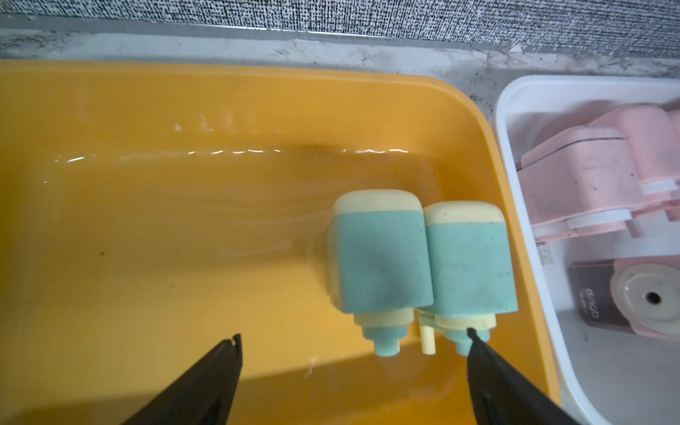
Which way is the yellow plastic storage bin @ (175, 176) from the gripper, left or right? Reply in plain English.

Left for the yellow plastic storage bin.

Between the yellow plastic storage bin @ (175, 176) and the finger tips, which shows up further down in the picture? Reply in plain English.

In the picture, the finger tips appear further down.

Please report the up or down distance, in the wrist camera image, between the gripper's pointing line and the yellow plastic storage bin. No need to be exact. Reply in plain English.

Offset is 3 centimetres up.

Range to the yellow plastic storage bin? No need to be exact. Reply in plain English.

Approximately 19 centimetres.

